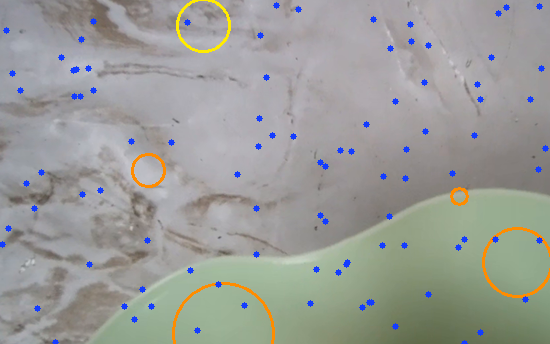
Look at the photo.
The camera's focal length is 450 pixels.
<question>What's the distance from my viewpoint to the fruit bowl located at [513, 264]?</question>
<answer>8.0 cm.</answer>
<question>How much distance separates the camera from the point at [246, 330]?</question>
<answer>9.6 cm.</answer>
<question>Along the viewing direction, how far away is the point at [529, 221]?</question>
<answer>7.9 cm.</answer>
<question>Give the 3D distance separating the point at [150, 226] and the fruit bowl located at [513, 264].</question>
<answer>12.8 cm.</answer>
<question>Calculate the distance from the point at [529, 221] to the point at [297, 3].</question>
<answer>12.3 cm.</answer>
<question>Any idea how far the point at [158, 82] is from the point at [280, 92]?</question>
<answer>4.7 cm.</answer>
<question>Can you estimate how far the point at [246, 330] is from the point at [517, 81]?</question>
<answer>11.8 cm.</answer>
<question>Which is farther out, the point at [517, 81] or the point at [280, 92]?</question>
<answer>The point at [280, 92].</answer>
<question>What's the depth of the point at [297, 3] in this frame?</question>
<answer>17.5 cm.</answer>
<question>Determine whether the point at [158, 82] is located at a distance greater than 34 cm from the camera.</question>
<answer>No.</answer>
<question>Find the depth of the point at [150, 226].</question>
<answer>17.2 cm.</answer>
